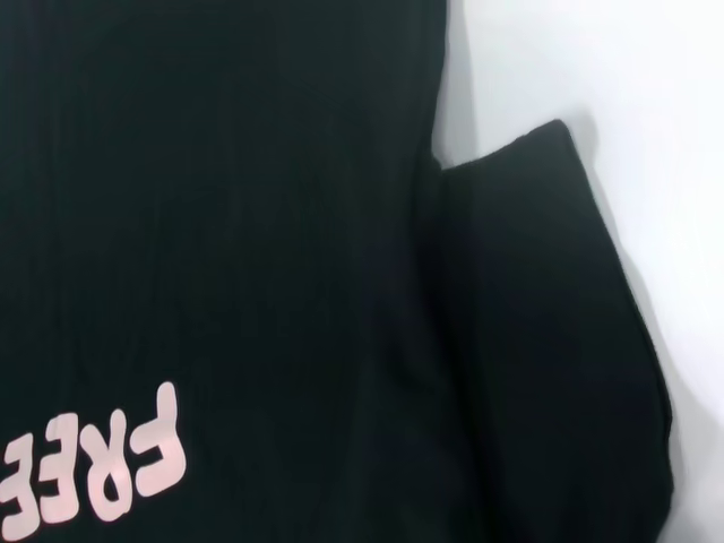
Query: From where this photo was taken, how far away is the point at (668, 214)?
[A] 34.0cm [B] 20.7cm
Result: B
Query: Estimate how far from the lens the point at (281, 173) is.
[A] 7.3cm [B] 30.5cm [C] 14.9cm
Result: B
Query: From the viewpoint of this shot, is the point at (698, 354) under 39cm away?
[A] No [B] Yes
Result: B
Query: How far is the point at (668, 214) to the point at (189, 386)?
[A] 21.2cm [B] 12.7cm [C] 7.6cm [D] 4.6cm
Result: A
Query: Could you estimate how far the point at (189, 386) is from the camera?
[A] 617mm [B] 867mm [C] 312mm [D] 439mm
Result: C
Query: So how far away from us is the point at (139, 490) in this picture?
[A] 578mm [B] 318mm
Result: B
